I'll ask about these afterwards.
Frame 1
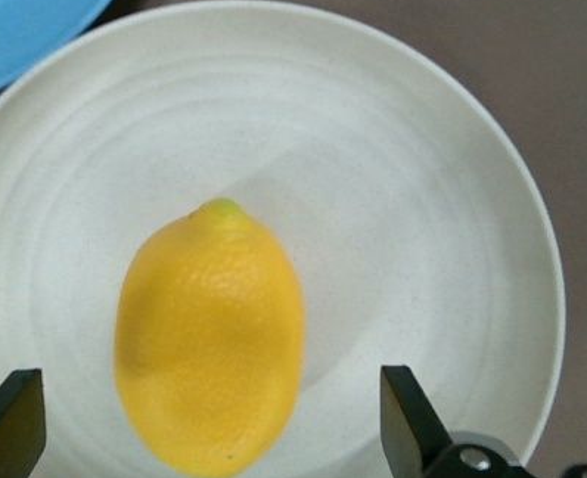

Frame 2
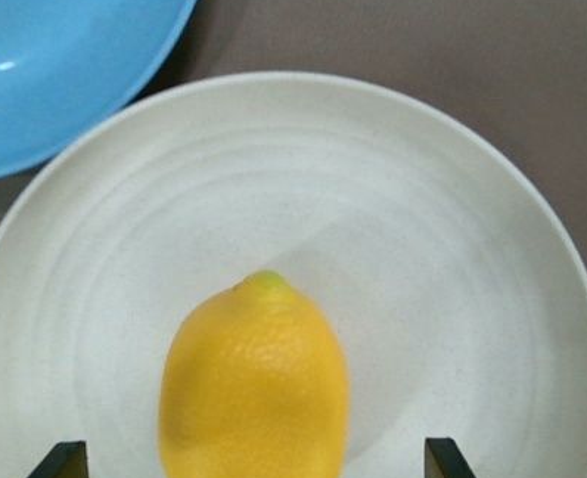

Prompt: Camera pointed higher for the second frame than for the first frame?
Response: yes

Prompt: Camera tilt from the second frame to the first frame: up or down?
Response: down

